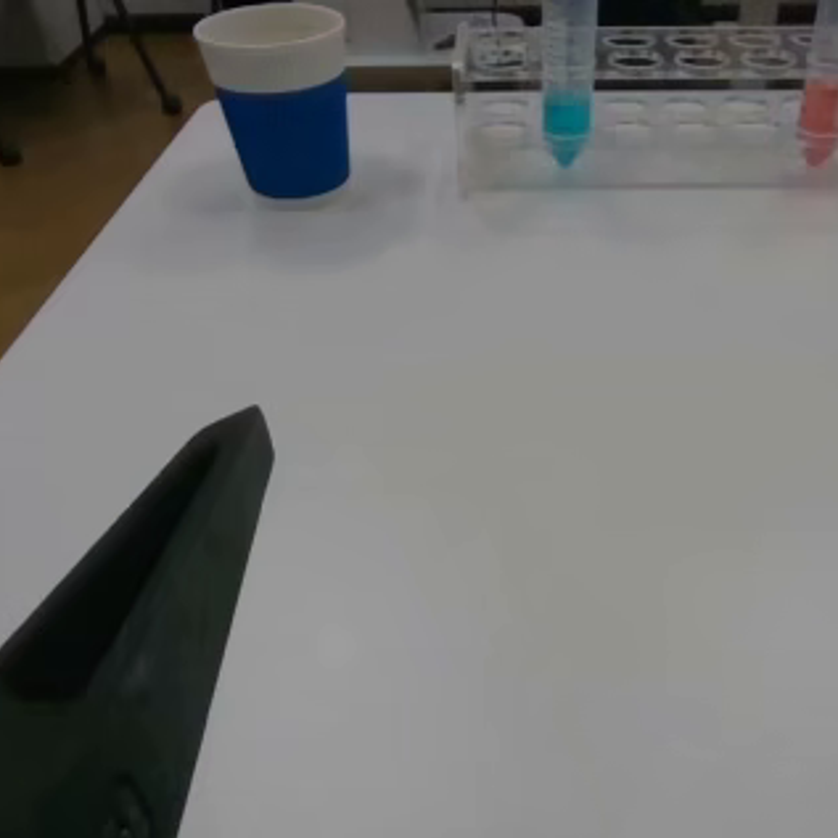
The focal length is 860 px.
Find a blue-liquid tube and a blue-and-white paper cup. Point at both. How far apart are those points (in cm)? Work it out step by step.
Blue-liquid tube: pixel (567, 104), depth ≈ 46.8 cm
Blue-and-white paper cup: pixel (278, 77), depth ≈ 42.6 cm
Difference across the image ≈ 14.6 cm
Depth difference = 46.8 - 42.6 = 4.2 cm
Straight-line distance = √(difference across the image² + depth difference²) = √(14.6² + 4.2²) = 15.2 cm
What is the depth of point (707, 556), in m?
0.299
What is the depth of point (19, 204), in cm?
208.3
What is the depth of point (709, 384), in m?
0.369
